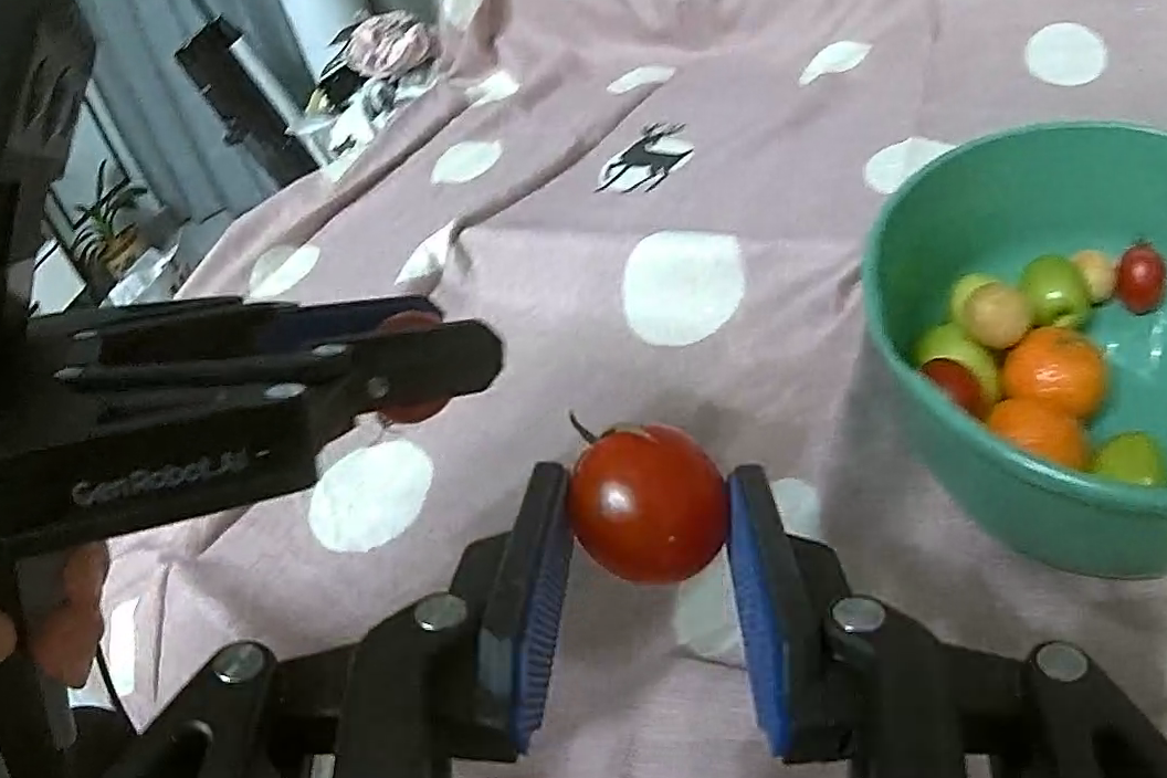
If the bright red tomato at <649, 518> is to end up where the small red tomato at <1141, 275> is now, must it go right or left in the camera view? right
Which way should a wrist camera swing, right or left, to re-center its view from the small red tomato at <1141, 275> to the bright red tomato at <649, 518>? left
